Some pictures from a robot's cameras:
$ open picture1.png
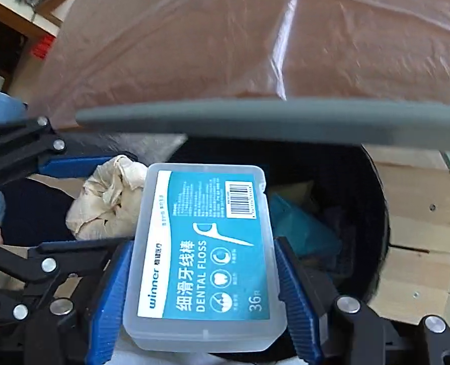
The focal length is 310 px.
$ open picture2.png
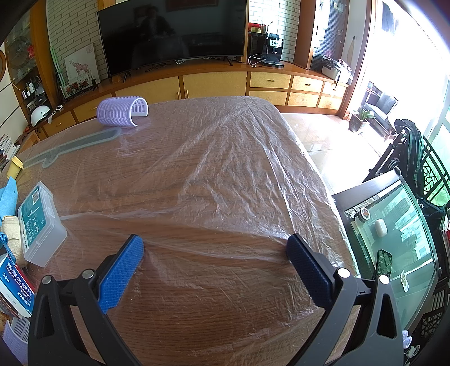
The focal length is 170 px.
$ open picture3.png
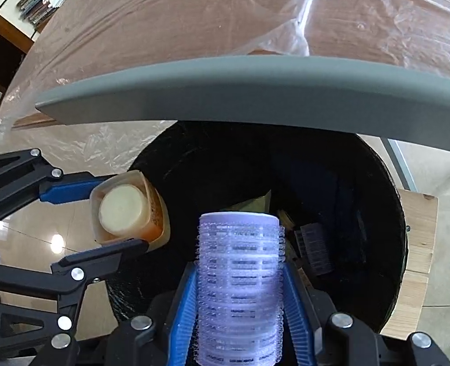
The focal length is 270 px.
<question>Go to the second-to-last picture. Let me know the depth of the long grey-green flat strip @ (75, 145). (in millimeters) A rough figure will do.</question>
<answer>184</answer>
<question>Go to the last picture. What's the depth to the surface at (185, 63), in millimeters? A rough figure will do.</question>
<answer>108</answer>
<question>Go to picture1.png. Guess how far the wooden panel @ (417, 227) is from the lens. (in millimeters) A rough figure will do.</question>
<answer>390</answer>
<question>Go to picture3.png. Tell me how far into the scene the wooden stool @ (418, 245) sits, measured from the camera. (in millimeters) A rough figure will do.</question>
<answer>324</answer>
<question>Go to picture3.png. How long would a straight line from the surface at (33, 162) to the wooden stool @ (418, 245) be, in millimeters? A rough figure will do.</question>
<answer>466</answer>
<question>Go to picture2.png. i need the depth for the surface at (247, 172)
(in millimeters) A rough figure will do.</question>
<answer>151</answer>
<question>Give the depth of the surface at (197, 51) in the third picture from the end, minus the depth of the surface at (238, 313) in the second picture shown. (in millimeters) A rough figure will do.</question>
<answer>139</answer>
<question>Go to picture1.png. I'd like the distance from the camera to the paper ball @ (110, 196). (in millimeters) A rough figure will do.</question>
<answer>164</answer>
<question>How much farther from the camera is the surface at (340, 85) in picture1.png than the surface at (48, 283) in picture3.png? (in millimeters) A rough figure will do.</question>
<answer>56</answer>
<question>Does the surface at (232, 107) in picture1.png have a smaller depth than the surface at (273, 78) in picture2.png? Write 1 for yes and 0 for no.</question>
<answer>1</answer>
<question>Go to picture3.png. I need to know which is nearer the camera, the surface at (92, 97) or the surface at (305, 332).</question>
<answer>surface at (305, 332)</answer>
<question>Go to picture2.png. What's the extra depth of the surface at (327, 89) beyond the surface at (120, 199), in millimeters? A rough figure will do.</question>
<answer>1306</answer>
